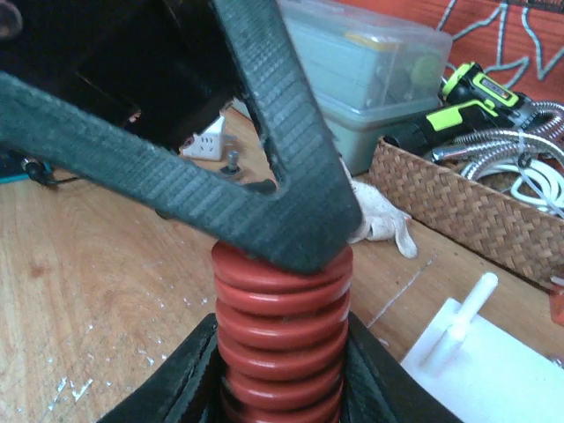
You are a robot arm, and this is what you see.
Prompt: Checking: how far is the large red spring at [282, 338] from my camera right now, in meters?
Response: The camera is 0.066m from the large red spring at [282, 338].

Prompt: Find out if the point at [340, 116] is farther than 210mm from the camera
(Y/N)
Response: Y.

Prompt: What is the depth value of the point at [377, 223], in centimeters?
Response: Depth: 40.8cm.

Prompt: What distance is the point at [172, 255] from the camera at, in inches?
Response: About 14.3in.

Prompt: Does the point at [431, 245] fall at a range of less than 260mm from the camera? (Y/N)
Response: N.

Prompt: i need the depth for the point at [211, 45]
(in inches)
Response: Its depth is about 4.5in.

